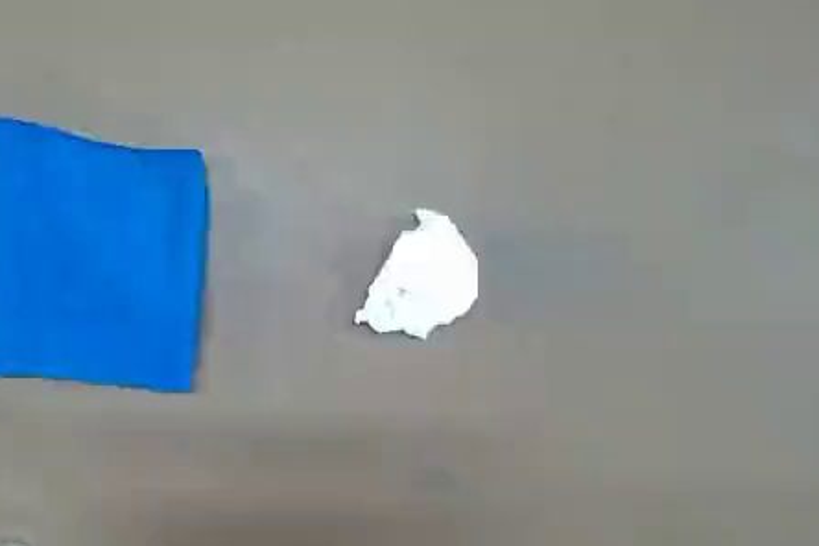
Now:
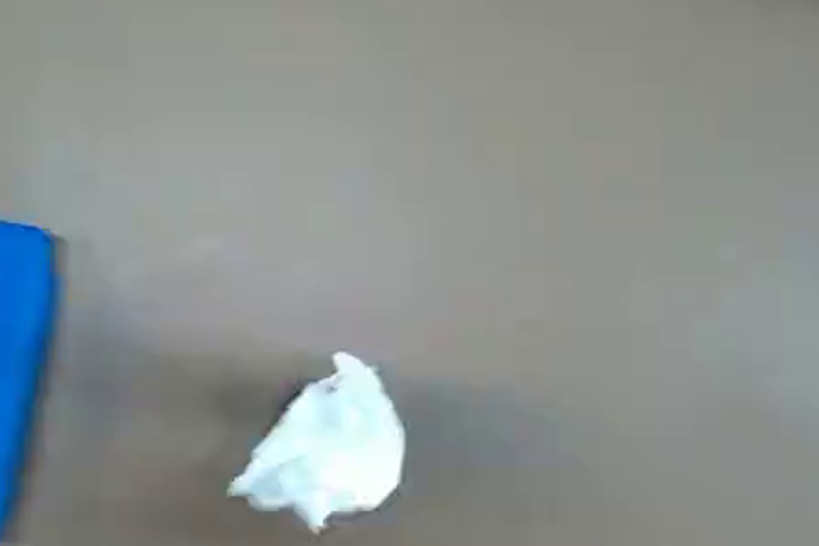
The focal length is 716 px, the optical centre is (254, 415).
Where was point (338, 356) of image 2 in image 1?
[419, 212]
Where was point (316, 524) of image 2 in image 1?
[421, 337]
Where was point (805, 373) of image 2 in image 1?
[775, 167]
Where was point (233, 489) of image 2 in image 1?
[357, 319]
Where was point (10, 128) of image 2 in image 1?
[160, 83]
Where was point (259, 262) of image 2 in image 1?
[351, 151]
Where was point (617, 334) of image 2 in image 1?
[624, 161]
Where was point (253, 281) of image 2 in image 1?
[349, 165]
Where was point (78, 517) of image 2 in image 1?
[245, 362]
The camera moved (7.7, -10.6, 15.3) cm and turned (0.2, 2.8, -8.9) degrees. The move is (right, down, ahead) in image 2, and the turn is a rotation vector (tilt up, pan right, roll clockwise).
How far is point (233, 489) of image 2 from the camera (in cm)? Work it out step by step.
In image 1: (357, 319)
Lens distortion: small
Without the rotation = (357, 319) rotated by (-0.2, -2.8, 8.9) degrees = (335, 336)
Shift in y = 336 − 489 = -153 px
Pixels from centre = 336 − 415 = -79 px
Depth = (focal length × move down − pixels from centre × move ahead) ÷ shift = (716 × (-10.6) − (-79) × 15.3) ÷ (-153) = (-7589.6 − (-1208.7)) ÷ (-153) = -6380.9 ÷ (-153) = 41.7 cm
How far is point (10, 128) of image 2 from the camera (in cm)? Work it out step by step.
In image 1: (160, 83)
Lens distortion: small
Without the rotation = (160, 83) rotated by (-0.2, -2.8, 8.9) degrees = (177, 71)
Shift in x = 177 − 10 = 167 px
Pixels from centre = 177 − 254 = -77 px
Depth = (focal length × move right − pixels from centre × move ahead) ÷ shift = (716 × 7.7 − (-77) × 15.3) ÷ 167 = (5513.2 − (-1178.1)) ÷ 167 = 6691.3 ÷ 167 = 40.1 cm
